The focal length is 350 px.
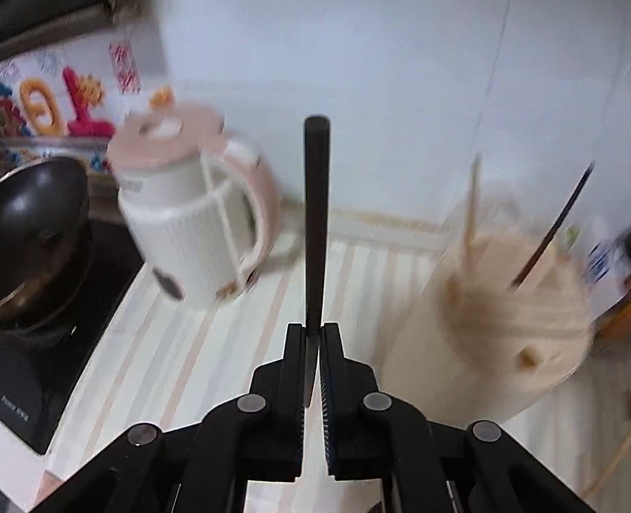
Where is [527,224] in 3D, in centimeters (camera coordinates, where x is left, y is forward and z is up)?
(-28.7, 41.2, 4.0)

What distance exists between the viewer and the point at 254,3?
11.62 inches

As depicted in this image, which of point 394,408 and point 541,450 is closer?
point 394,408

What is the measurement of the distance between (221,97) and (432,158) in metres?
0.275

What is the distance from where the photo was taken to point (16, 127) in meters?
0.508

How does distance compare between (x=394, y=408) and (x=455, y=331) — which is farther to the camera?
(x=455, y=331)

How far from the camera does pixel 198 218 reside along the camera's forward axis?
13.93 inches

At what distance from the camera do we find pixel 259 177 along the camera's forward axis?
332 millimetres

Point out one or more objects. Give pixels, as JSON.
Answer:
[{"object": "black chopstick", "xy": [317, 219]}]

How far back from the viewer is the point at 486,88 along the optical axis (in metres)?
0.308

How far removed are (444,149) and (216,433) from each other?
0.398 m

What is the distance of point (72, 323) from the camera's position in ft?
1.348

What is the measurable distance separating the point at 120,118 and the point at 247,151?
30.6 centimetres

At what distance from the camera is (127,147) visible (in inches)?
12.48

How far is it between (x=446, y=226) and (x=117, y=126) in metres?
0.534

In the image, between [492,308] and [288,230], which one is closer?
[492,308]

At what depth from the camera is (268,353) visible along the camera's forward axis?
0.415 meters

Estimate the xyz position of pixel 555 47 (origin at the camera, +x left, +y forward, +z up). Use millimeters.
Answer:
(-241, 243, 203)
